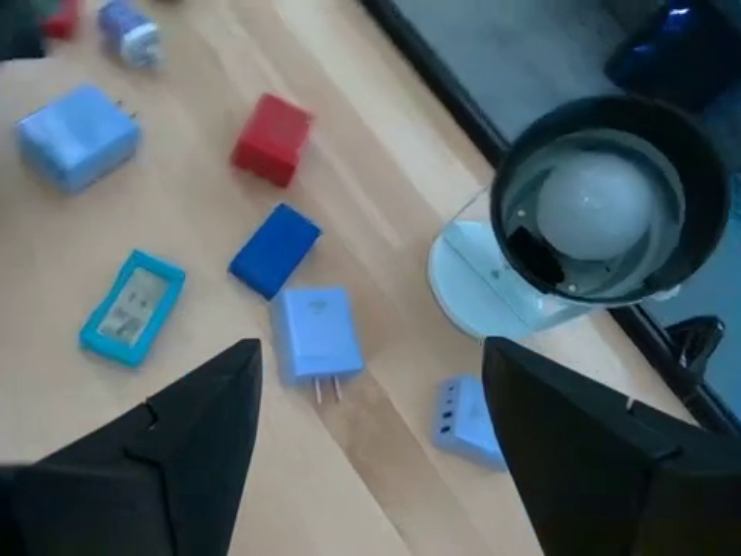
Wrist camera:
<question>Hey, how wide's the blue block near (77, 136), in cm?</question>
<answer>Just about 6.1 centimeters.</answer>
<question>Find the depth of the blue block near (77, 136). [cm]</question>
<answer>About 29.8 centimeters.</answer>
